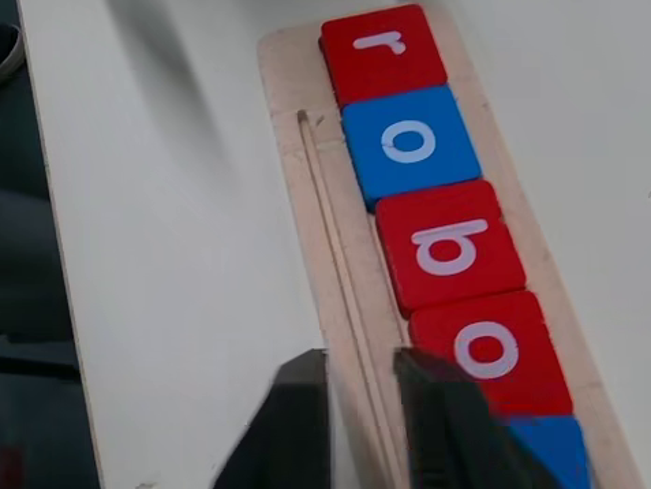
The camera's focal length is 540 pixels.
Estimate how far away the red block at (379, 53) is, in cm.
14.7
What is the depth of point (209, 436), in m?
0.132
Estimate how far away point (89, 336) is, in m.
0.145
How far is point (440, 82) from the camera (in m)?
0.141
